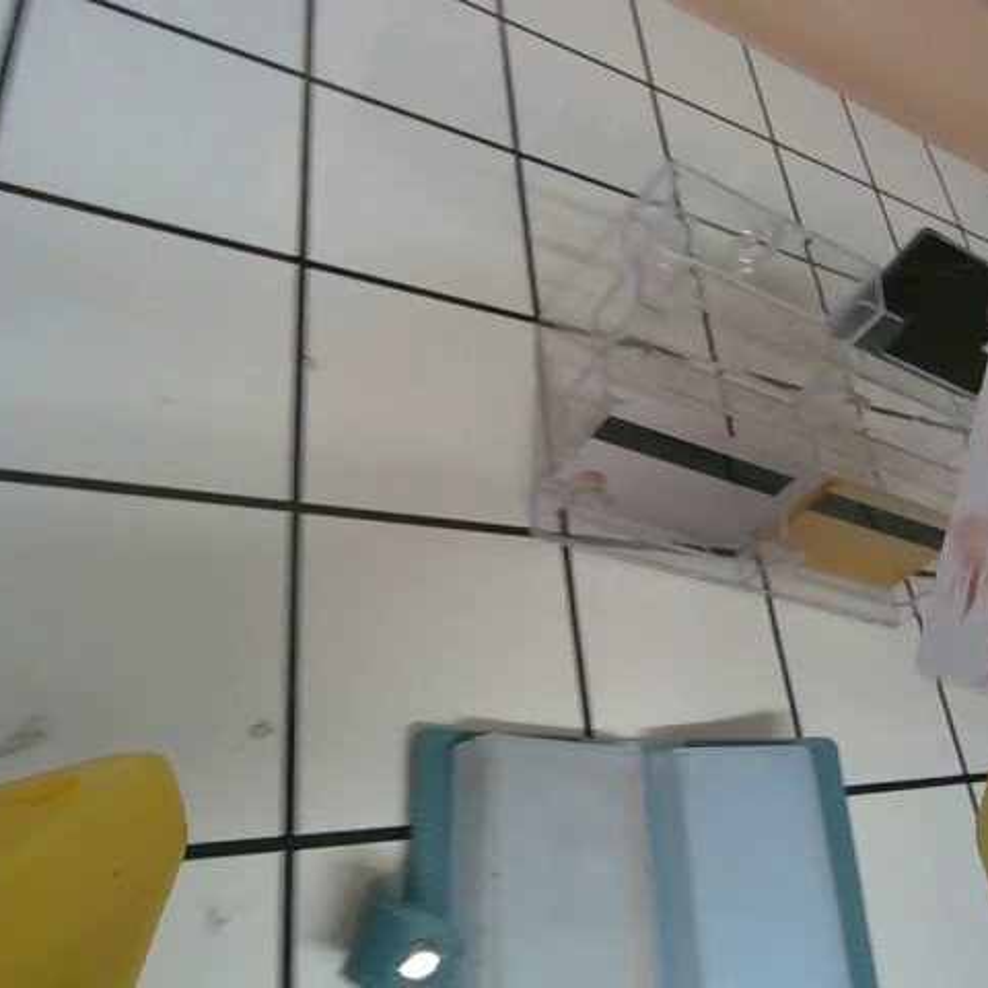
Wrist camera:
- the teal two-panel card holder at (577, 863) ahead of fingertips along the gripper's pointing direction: 0.101 meters
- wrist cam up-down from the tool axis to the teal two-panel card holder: Down by 0.134 meters
